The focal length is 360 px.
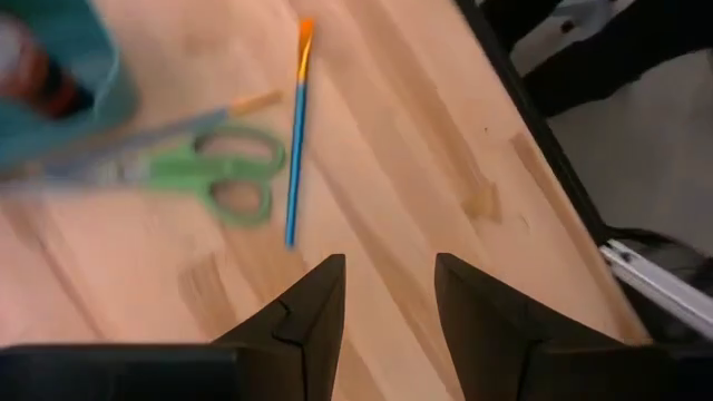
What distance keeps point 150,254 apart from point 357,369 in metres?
0.172

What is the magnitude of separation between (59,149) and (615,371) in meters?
0.318

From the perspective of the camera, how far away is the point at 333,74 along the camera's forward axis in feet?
0.972

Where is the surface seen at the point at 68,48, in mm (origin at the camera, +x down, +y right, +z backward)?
(-111, -208, -255)

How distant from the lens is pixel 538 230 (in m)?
0.318

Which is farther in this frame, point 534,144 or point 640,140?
point 640,140

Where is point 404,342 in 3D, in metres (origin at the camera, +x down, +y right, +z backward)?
(0.109, 0.035, -0.282)

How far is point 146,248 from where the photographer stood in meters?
0.252

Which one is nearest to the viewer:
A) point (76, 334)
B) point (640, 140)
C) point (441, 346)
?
point (76, 334)

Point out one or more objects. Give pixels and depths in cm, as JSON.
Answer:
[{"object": "green scissors", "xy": [223, 183], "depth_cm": 26.7}, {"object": "blue-handled brush", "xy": [296, 140], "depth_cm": 28.0}]

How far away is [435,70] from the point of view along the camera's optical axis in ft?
1.037

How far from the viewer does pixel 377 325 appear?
0.279m

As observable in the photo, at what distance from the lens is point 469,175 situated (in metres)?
0.311

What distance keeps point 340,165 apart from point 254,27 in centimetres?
13.1

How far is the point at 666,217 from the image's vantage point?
1360 mm

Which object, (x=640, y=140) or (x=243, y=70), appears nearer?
(x=243, y=70)

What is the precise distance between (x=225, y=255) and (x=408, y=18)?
0.826 ft

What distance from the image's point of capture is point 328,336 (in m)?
0.076
